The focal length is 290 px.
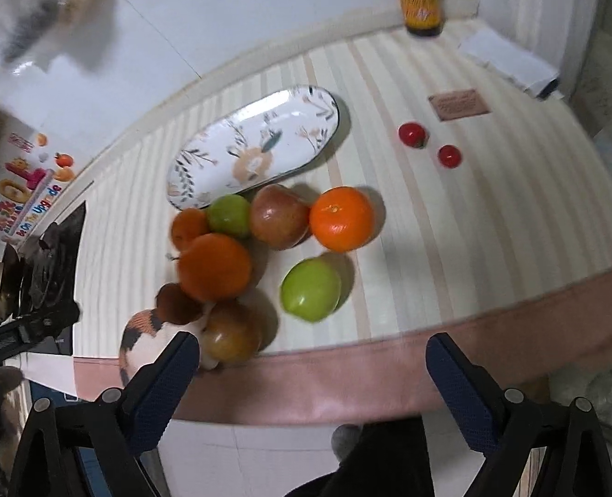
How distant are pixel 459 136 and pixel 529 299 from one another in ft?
0.680

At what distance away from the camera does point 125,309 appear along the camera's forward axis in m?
0.399

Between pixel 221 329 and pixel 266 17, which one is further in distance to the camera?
pixel 266 17

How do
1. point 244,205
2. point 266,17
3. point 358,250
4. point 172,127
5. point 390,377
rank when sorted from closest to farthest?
point 390,377
point 358,250
point 244,205
point 266,17
point 172,127

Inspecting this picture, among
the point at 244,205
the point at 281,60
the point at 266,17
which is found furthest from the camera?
the point at 281,60

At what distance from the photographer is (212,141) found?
42.2 cm

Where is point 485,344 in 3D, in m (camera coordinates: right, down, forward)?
(0.170, 0.091, 0.223)

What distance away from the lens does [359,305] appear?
27.9 cm

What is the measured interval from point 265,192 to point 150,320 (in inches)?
10.30

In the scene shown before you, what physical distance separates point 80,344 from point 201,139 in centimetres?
47.8

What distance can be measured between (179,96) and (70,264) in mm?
468

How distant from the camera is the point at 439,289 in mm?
256

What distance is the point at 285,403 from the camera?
271 mm

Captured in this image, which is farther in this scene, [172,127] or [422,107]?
[172,127]

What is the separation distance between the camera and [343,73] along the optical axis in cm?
39.3

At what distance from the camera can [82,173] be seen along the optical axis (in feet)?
1.903

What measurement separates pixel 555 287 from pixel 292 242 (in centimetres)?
29.1

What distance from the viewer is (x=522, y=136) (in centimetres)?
26.5

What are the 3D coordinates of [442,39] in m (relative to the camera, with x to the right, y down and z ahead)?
(0.235, -0.366, 0.355)

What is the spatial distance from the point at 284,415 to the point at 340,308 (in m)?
0.132

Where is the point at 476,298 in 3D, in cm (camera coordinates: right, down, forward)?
(16.5, 4.8, 24.0)

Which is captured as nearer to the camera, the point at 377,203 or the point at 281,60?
the point at 377,203

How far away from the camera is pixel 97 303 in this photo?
43.6 centimetres
